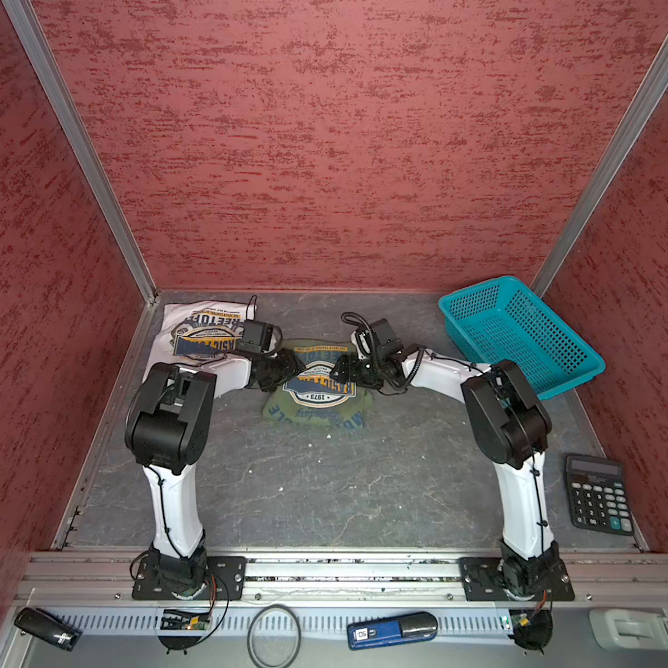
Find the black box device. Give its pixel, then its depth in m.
(34, 622), 0.684 m
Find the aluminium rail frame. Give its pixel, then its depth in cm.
(47, 579), 76.5 cm
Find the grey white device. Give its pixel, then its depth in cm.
(610, 627), 67.4 cm
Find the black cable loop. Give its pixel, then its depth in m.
(267, 606), 0.720 m
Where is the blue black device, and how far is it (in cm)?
(409, 626), 66.1 cm
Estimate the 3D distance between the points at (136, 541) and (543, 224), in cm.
123.3
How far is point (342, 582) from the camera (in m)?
0.765
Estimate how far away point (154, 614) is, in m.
0.720
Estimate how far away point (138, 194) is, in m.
1.015
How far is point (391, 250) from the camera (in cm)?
114.9
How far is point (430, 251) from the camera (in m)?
1.158
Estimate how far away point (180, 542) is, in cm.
62.1
